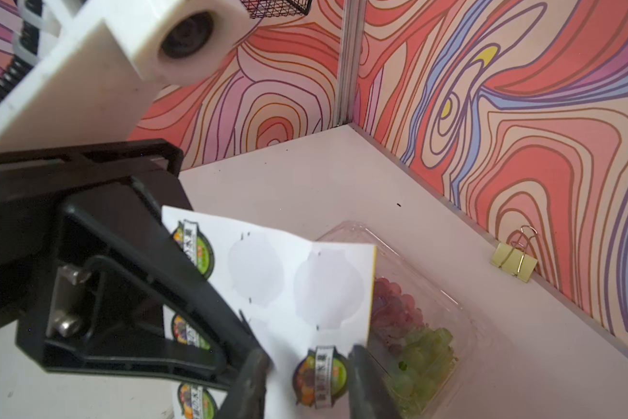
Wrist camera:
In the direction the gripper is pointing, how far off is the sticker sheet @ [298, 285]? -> 0.5 inches
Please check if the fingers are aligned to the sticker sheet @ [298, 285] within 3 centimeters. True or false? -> True
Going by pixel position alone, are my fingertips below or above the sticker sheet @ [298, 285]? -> Below
